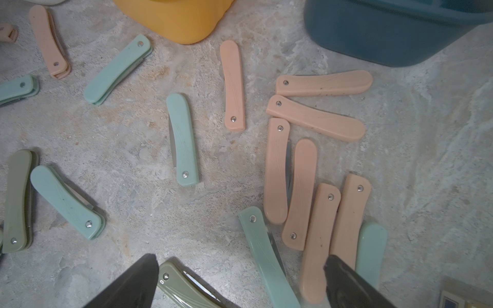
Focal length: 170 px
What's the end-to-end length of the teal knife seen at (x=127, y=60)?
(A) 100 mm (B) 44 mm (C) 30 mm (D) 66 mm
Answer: A
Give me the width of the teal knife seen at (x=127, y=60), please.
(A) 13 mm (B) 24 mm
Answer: B
